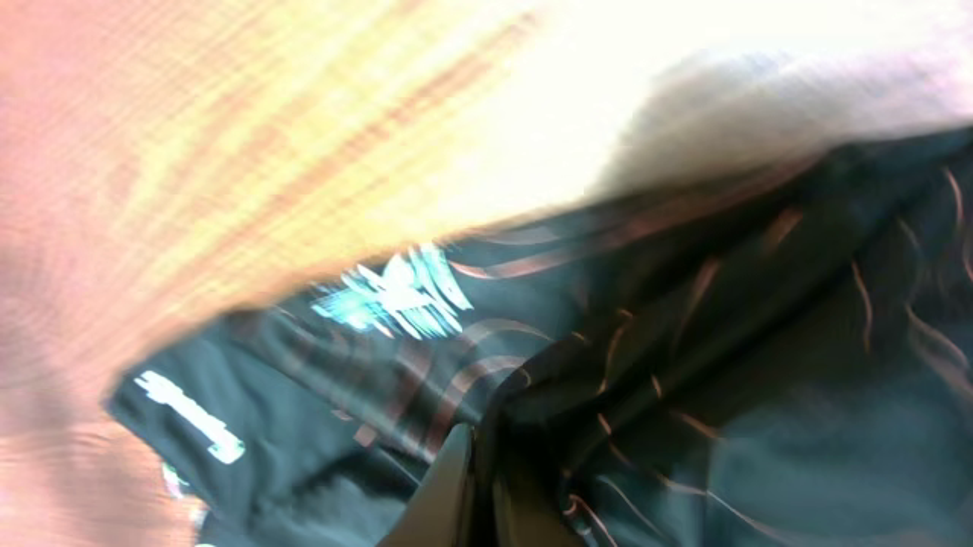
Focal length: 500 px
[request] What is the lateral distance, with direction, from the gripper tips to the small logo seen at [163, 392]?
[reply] left 15.5 cm
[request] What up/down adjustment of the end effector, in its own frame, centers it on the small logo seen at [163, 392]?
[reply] down 8.1 cm
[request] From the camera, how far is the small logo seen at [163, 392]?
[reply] 23.7 cm
